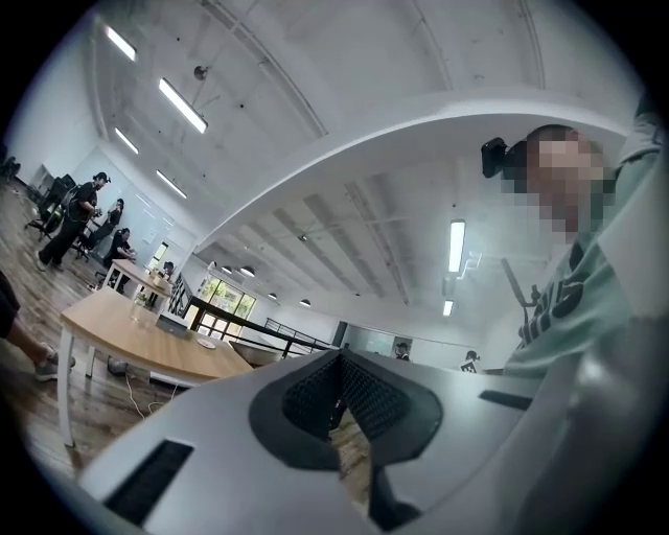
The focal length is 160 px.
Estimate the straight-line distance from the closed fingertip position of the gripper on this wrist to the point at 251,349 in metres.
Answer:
1.987

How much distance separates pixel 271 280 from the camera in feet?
28.652

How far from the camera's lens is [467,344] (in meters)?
4.086

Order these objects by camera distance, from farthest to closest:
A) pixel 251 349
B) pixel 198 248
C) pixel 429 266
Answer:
pixel 198 248 > pixel 429 266 > pixel 251 349

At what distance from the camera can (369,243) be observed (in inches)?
152.57

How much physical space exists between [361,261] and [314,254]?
5.250 feet

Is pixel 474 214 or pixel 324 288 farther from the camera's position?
pixel 324 288

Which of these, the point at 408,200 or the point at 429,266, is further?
the point at 429,266

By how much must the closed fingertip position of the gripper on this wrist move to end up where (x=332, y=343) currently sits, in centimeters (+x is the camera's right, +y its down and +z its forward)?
(-19.3, 331.9, 681.1)

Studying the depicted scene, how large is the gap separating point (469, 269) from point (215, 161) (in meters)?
5.760

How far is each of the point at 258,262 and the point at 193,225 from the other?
11.124 feet

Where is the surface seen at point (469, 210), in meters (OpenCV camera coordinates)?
(2.003, -0.906, 1.889)

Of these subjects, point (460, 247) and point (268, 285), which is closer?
point (460, 247)

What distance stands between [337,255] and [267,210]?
3647 mm

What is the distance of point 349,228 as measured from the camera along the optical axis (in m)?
3.617

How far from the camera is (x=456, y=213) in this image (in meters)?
2.063

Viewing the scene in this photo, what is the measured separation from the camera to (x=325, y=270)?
6.406m

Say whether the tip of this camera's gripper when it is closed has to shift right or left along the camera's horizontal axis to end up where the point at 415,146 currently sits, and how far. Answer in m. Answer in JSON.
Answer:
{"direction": "right", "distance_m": 0.404}

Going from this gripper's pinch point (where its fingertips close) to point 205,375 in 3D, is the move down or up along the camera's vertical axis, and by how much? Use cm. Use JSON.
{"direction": "down", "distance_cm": 49.0}

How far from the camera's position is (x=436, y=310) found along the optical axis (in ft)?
17.051

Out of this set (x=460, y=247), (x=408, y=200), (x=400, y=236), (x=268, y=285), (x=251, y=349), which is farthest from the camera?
(x=268, y=285)

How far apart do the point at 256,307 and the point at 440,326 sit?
8.940m

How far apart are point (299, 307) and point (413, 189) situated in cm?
788.4

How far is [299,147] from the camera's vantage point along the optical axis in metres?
2.175

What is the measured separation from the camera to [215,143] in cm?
236.5

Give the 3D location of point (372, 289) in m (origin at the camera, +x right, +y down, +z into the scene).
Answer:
(1.339, 0.736, 5.820)

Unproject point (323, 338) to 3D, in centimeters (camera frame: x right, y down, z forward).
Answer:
(-63.7, 322.4, 716.7)
